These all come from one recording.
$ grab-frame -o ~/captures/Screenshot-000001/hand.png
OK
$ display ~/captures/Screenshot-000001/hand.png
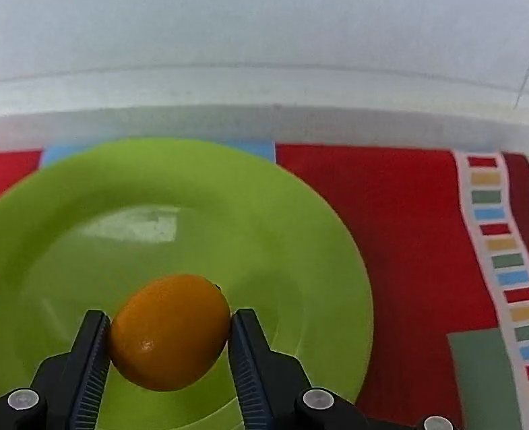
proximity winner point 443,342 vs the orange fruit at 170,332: orange fruit at 170,332
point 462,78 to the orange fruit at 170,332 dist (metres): 0.266
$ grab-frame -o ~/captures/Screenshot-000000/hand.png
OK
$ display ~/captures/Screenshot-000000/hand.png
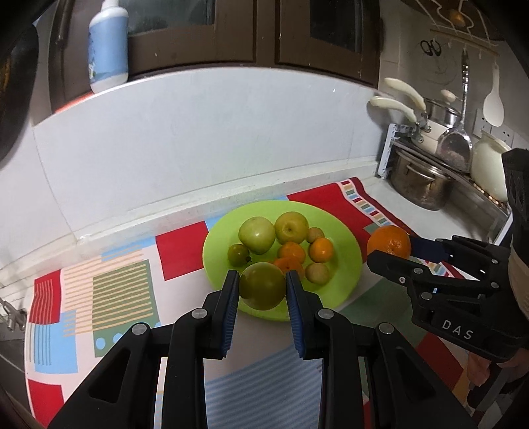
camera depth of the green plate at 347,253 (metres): 0.266
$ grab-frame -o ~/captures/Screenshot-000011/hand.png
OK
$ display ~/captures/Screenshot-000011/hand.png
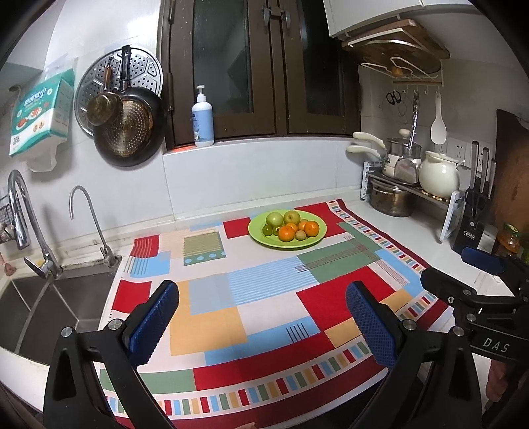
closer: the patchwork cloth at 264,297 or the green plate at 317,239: patchwork cloth
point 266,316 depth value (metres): 0.319
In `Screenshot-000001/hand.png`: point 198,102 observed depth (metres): 0.250
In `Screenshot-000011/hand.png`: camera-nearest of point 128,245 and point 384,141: point 128,245
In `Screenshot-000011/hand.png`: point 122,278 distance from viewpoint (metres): 0.381
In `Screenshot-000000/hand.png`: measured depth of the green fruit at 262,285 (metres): 0.106
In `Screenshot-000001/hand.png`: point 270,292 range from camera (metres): 0.201
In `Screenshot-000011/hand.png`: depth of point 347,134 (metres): 0.727
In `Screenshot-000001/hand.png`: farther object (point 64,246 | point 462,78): point 462,78
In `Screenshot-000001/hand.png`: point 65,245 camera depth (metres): 0.210
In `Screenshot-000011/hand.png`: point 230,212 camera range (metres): 0.625
